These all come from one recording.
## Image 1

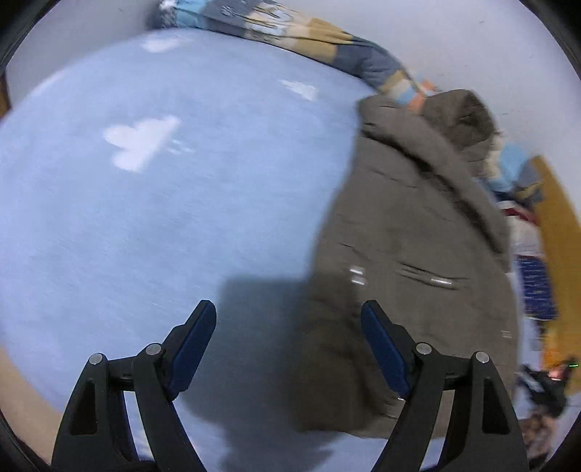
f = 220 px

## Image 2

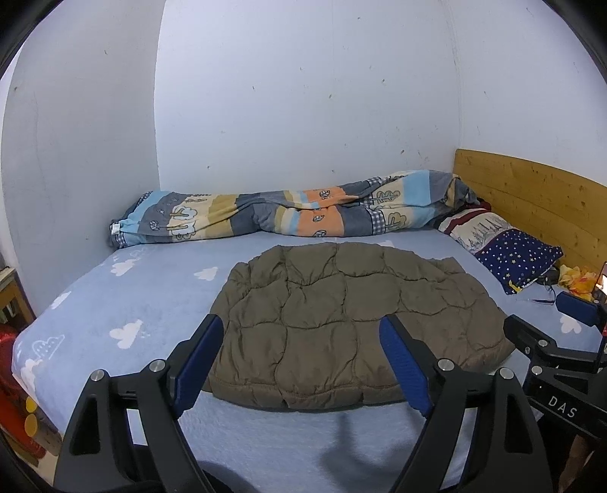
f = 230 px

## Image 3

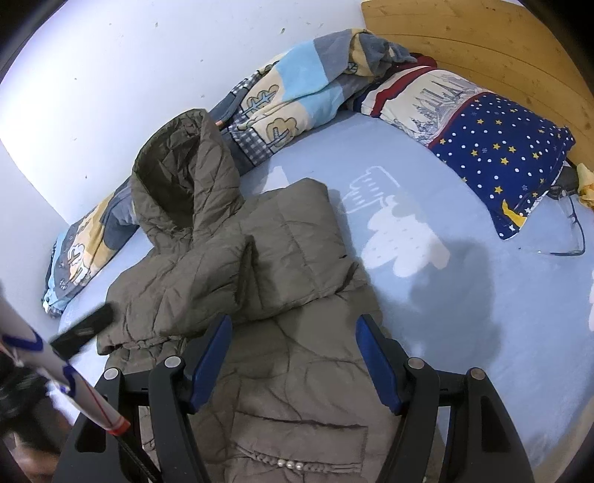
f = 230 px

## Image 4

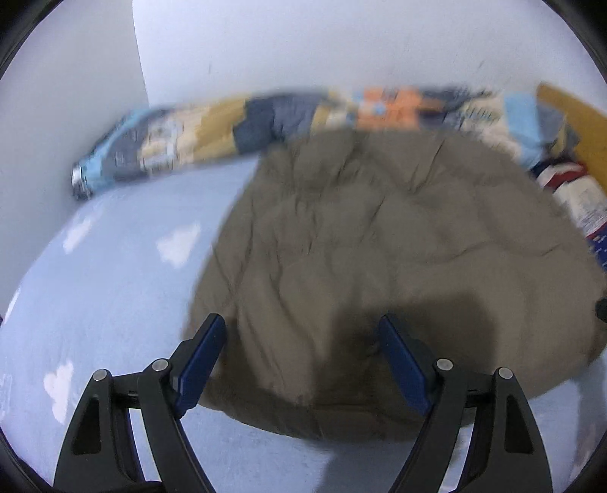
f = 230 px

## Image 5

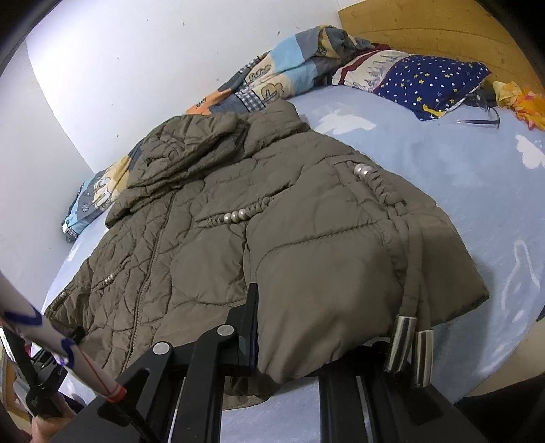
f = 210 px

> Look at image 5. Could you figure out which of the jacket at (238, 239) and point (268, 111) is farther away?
point (268, 111)
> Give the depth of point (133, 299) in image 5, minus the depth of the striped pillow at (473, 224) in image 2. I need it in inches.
-23.1
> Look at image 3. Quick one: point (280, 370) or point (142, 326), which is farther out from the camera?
point (142, 326)
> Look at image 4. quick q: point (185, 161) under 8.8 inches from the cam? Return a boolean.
False
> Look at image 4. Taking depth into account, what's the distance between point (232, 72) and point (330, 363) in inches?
40.2
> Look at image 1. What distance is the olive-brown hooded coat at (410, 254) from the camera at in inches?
7.7
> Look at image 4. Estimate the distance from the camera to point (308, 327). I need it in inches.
4.8
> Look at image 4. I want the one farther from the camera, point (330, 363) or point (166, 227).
point (166, 227)
